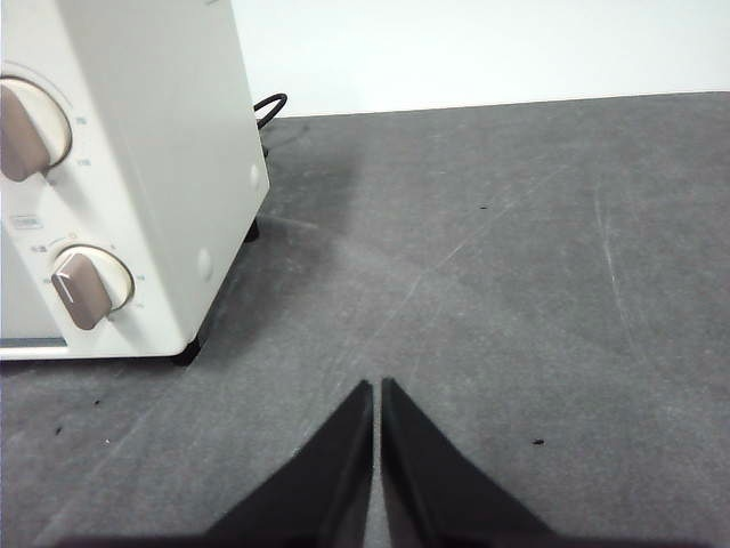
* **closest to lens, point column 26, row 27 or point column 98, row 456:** Point column 26, row 27.
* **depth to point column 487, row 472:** 0.233 m.
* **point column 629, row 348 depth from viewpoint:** 0.290 m.
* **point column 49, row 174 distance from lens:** 0.217 m.
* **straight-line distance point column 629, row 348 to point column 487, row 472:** 0.118 m.
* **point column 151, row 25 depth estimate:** 0.243 m.
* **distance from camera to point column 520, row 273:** 0.360 m.
